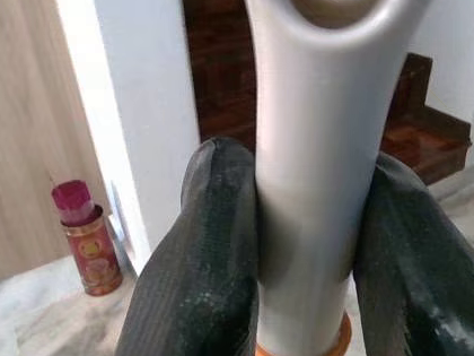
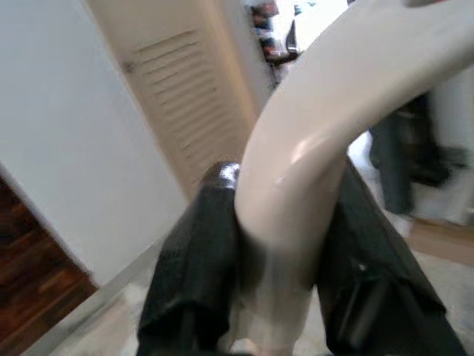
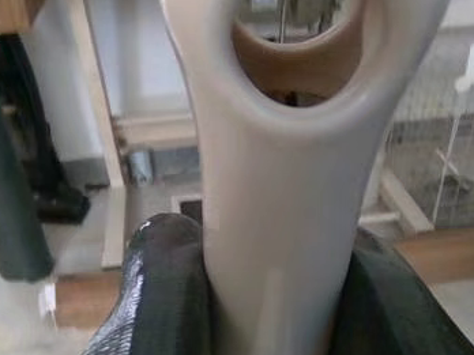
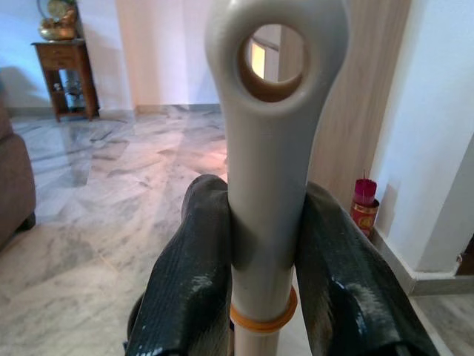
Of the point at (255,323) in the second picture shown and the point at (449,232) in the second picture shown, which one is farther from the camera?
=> For the point at (449,232) in the second picture shown versus the point at (255,323) in the second picture shown, the deeper object is the point at (449,232) in the second picture shown.
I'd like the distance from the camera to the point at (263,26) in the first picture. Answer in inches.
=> The distance from the camera to the point at (263,26) in the first picture is 2.4 inches.
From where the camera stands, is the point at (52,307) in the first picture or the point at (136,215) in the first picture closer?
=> Comparing the point at (52,307) in the first picture with the point at (136,215) in the first picture, the nearer to the camera is the point at (136,215) in the first picture.
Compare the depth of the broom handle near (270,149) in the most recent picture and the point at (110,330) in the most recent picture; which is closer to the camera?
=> Of the broom handle near (270,149) in the most recent picture and the point at (110,330) in the most recent picture, the lower depth value goes to the broom handle near (270,149) in the most recent picture.
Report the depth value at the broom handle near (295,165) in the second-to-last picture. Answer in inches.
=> The depth of the broom handle near (295,165) in the second-to-last picture is 2.5 inches.
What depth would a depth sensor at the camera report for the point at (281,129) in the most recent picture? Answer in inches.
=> The point at (281,129) in the most recent picture lies at roughly 2.5 inches from the camera.
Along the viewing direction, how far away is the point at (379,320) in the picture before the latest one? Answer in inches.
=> From where the picture was taken, the point at (379,320) in the picture before the latest one is about 2.8 inches away.
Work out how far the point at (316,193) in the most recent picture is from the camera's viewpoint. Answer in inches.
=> The depth of the point at (316,193) in the most recent picture is 3.3 inches.
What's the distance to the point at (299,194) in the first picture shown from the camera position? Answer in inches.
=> From where the picture was taken, the point at (299,194) in the first picture shown is about 2.9 inches away.
